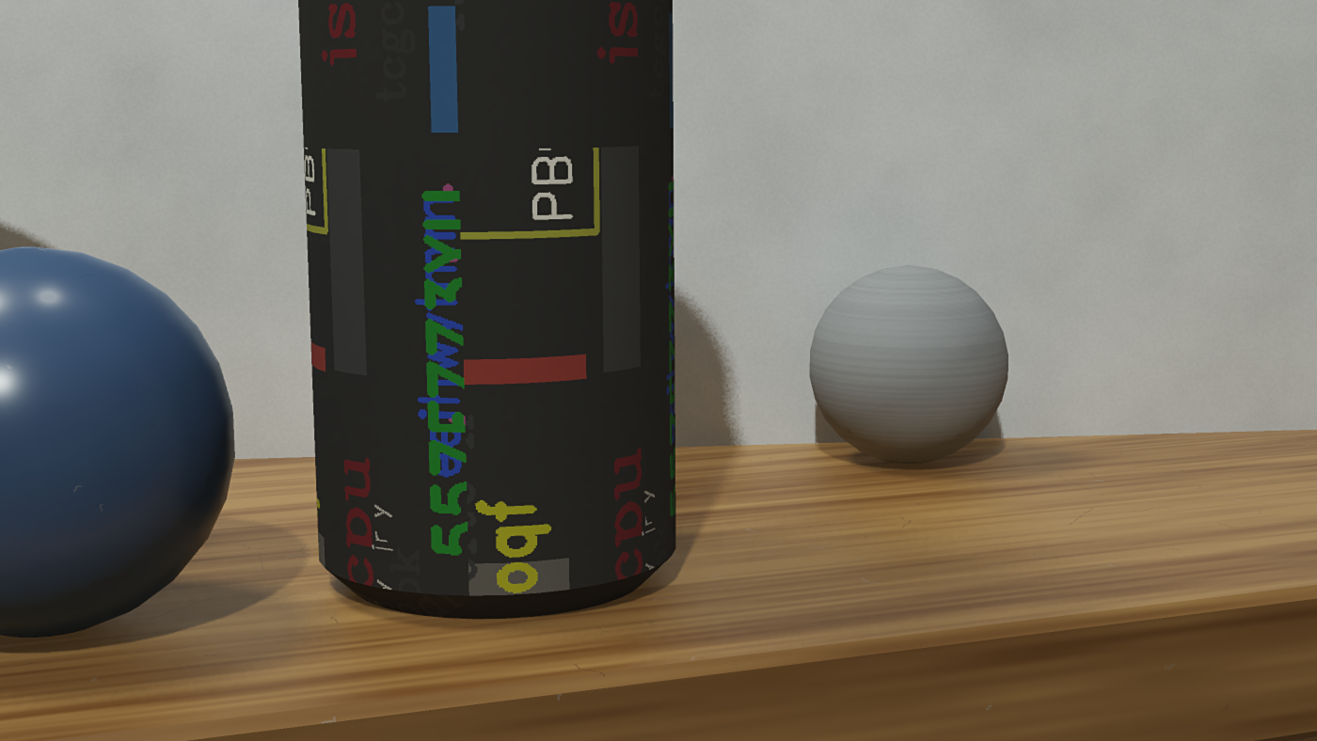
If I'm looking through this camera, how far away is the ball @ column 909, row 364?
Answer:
42.3 cm or so.
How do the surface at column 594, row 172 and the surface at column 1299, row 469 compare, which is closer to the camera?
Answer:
The surface at column 594, row 172 is nearer.
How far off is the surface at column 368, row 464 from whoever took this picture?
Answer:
31.3 cm.
